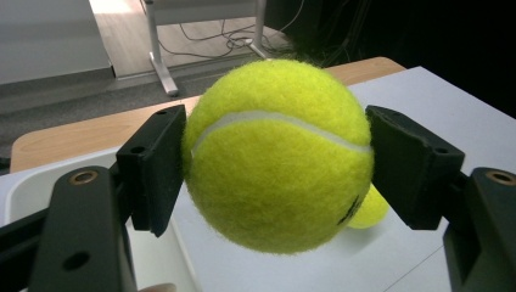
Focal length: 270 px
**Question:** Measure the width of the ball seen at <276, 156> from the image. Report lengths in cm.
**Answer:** 6.8

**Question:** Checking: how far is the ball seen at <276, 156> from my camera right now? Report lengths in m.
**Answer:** 0.079

